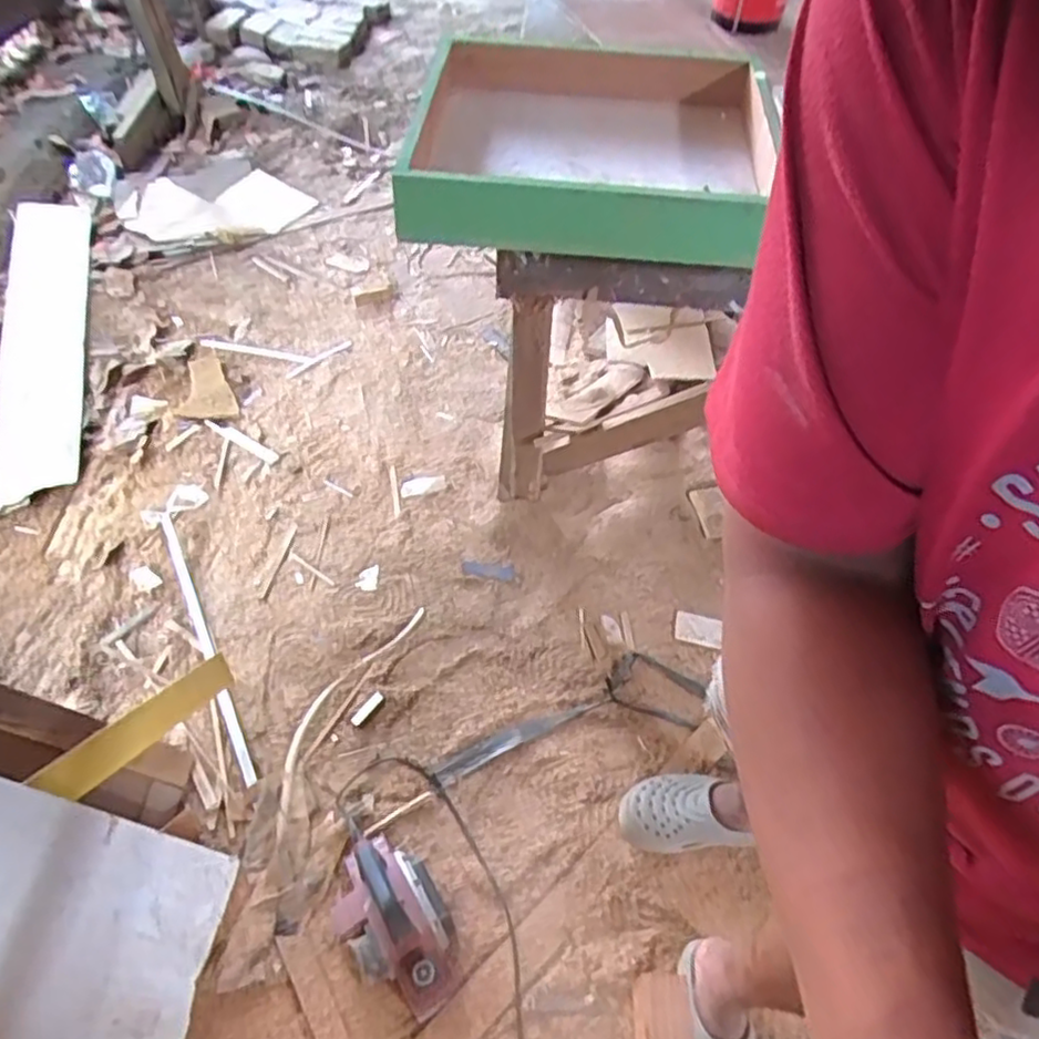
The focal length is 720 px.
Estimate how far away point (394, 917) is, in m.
1.060
